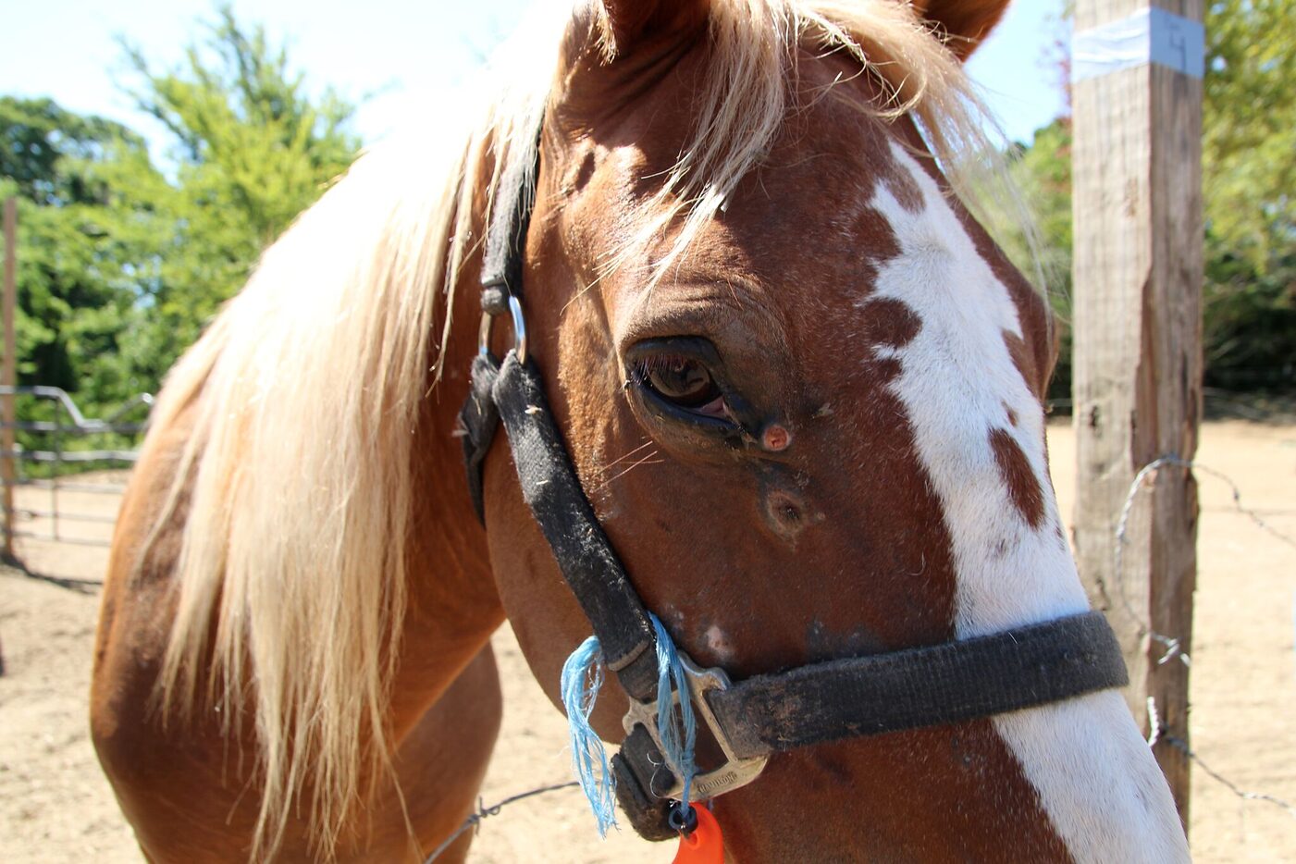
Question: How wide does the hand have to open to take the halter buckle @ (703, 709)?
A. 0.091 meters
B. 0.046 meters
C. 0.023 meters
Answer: B

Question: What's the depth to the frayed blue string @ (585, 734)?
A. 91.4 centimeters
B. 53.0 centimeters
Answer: B

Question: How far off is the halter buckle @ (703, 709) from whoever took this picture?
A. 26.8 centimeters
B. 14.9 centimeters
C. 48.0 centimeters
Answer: C

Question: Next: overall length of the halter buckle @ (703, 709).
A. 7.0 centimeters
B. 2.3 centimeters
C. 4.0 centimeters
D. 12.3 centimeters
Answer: A

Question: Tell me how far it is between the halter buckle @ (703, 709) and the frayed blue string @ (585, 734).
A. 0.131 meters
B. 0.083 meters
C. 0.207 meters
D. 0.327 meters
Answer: B

